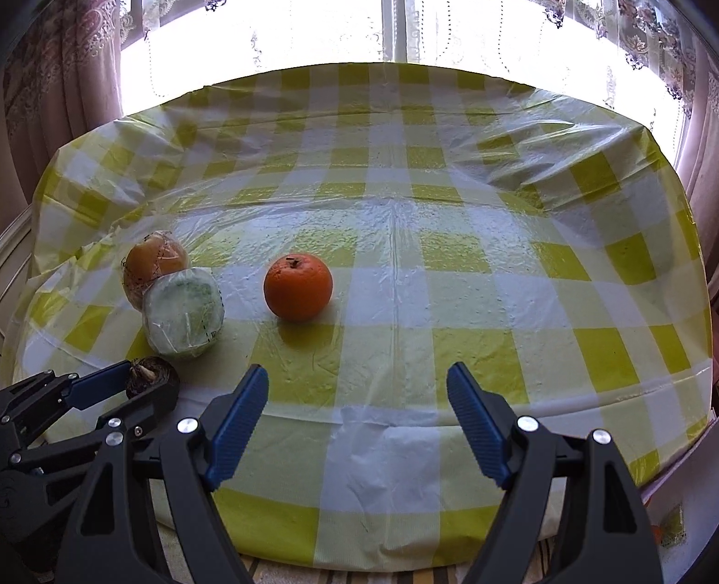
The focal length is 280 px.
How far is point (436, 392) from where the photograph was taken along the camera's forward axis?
0.14 metres

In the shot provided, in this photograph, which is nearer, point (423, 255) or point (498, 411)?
point (498, 411)

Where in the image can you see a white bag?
(681, 499)

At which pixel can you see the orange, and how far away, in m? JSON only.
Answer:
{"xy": [297, 286], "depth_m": 0.166}

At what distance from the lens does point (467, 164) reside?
363 mm

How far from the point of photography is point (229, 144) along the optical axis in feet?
1.41

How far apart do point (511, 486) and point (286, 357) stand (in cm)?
14.0

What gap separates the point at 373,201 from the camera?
0.30 metres

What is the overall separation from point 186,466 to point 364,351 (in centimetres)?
12.5

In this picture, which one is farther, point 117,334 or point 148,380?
point 117,334

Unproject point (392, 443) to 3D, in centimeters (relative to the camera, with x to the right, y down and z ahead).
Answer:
(1.7, 7.5, 12.6)

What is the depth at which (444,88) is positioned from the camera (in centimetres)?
41.5

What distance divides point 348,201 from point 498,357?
22.3cm

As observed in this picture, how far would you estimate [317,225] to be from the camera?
267 mm

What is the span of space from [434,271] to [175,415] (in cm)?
21.0

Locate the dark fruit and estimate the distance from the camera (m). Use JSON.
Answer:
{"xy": [148, 372], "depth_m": 0.127}

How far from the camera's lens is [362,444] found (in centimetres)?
12.6

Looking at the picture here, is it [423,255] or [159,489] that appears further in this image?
[423,255]

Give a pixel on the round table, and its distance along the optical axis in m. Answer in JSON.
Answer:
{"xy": [452, 268], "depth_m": 0.217}

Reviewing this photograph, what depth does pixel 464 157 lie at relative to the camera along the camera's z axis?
370mm

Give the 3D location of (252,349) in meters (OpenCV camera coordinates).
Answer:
(-0.068, 0.037, 0.170)
